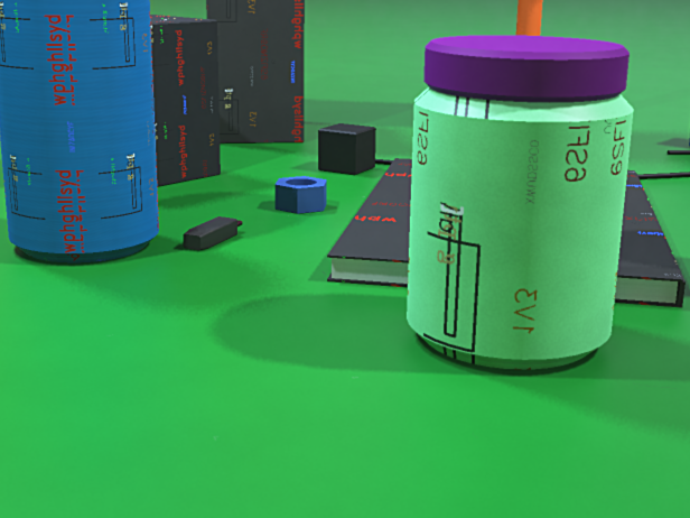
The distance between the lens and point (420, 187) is 32.8 centimetres.
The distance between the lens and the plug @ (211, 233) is 45.3 centimetres.
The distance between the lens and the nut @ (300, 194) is 51.4 centimetres.
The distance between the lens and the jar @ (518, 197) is 30.5 centimetres.
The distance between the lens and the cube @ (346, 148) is 60.4 centimetres.
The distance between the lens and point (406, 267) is 40.6 centimetres.
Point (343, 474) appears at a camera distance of 26.0 centimetres.
